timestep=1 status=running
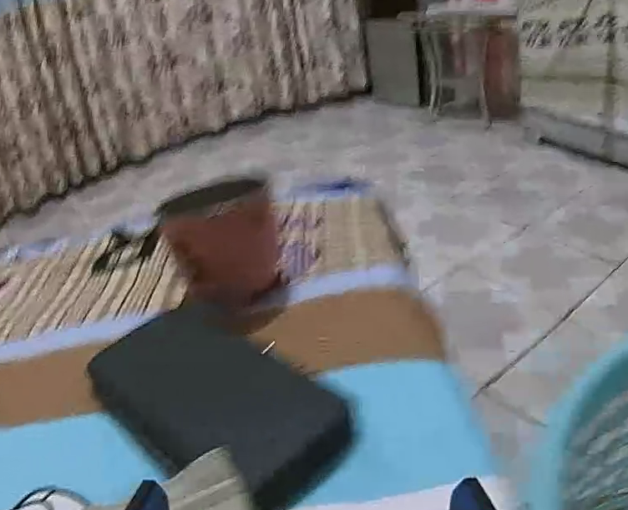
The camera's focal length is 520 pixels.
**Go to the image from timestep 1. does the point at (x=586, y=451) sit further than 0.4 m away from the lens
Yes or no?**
No.

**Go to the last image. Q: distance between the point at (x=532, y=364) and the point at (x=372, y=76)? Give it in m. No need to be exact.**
2.4

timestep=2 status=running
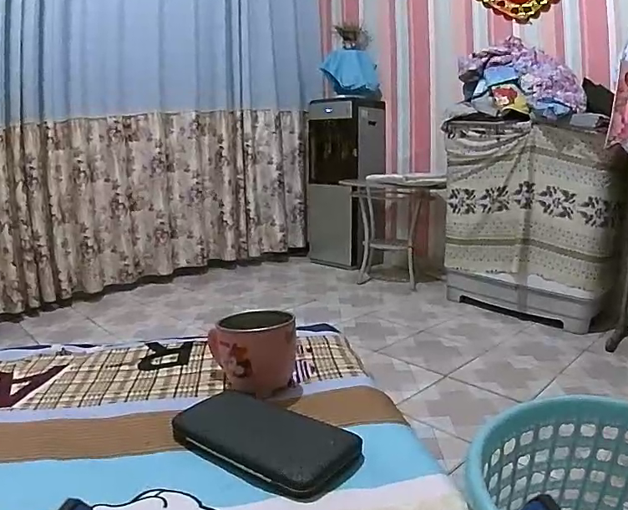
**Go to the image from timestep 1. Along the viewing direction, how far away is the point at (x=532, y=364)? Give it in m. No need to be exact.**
0.9

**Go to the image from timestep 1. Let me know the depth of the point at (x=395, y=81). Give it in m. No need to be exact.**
2.8

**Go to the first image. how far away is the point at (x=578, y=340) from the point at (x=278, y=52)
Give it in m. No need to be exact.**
2.3

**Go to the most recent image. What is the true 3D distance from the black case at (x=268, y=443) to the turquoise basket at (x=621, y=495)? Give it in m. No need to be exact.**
0.3

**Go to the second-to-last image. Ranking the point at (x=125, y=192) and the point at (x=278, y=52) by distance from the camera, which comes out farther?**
point at (x=278, y=52)

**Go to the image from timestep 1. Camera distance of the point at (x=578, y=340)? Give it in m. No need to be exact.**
1.0

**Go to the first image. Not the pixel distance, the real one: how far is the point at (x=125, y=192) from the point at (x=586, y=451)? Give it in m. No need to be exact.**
2.2

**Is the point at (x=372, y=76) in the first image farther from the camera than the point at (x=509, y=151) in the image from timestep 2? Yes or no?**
Yes.

